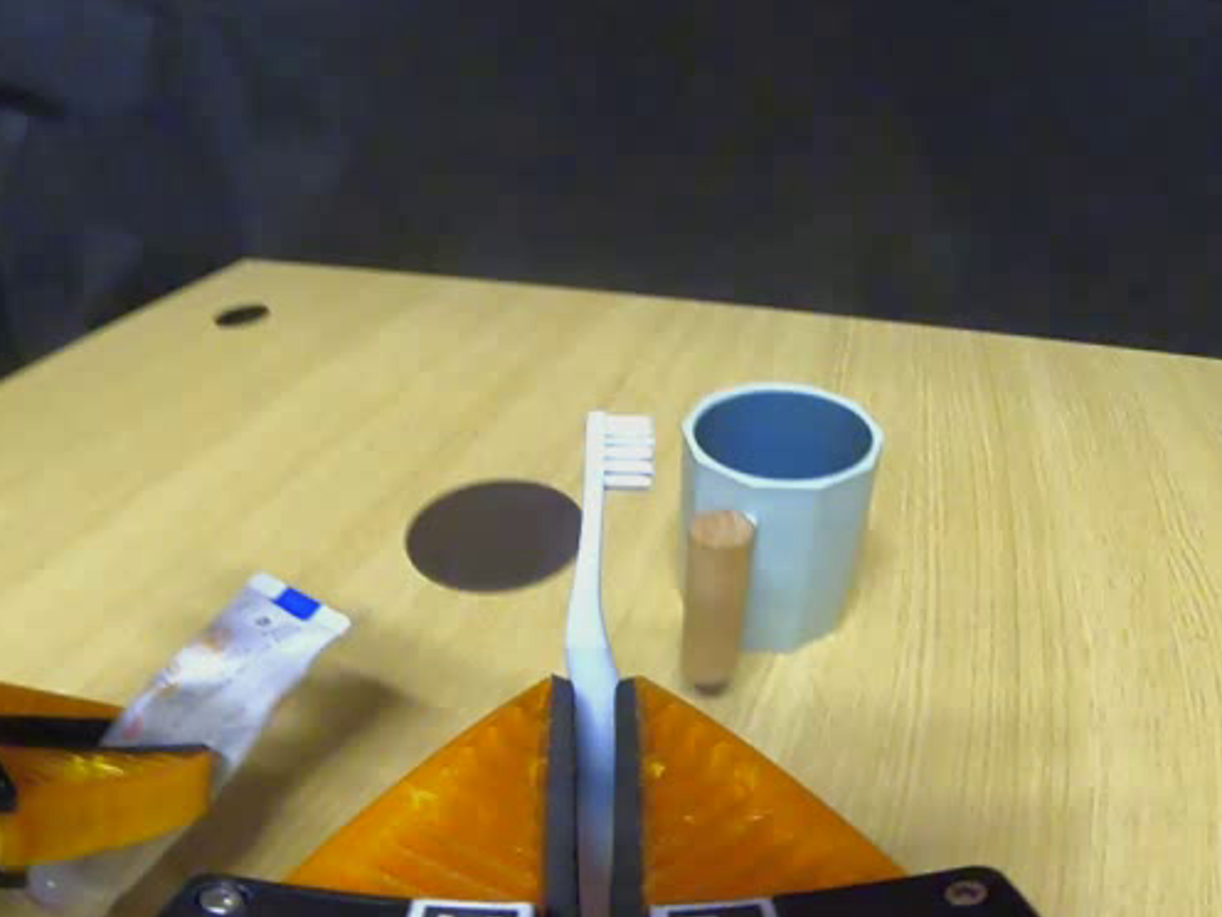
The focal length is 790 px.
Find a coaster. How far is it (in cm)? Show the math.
Location: (493, 538)
Endpoints: (405, 536), (577, 536)
Apparent size = 577 − 405 = 172 px
True size ≈ 9.0 cm
Distance from the camera = focal length × true size ÷ apparent size = 790 × 9.0 ÷ 172 = 41.3 cm
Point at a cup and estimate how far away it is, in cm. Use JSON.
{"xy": [779, 506], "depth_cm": 25.6}
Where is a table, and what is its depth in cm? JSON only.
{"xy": [1169, 728], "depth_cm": 21.5}
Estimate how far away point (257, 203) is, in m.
0.794
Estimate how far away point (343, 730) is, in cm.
27.4
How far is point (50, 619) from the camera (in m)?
0.325
